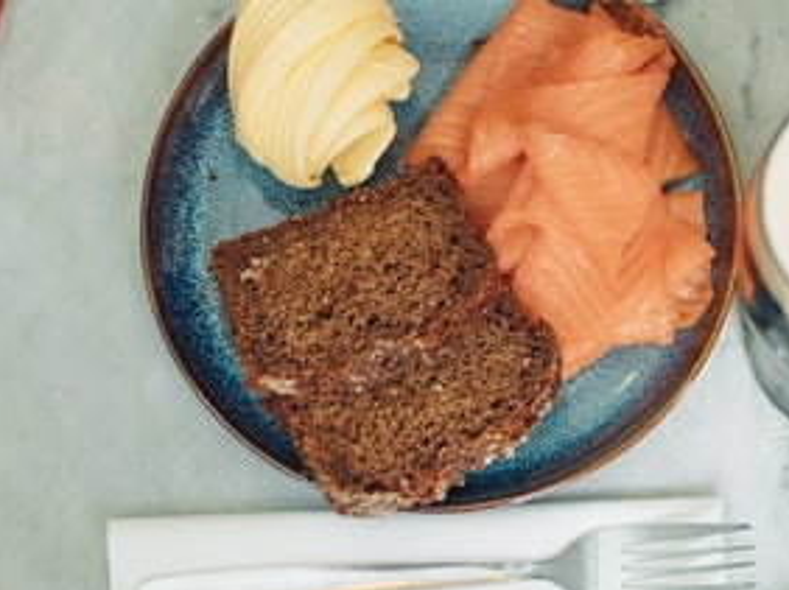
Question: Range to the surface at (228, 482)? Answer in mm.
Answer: 894 millimeters

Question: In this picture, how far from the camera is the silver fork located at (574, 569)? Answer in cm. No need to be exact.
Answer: 87 centimeters

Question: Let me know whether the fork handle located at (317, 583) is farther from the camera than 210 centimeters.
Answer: No

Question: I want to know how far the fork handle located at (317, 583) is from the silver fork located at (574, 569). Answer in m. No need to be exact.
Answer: 0.08 meters

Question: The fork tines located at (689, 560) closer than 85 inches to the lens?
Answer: Yes

